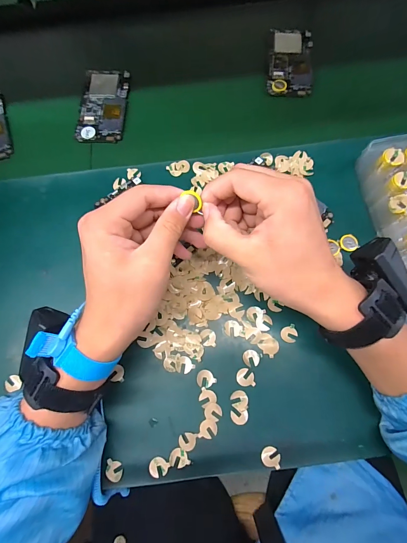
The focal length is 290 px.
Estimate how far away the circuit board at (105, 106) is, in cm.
41.5
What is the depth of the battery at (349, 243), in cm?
33.1
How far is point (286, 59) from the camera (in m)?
0.423
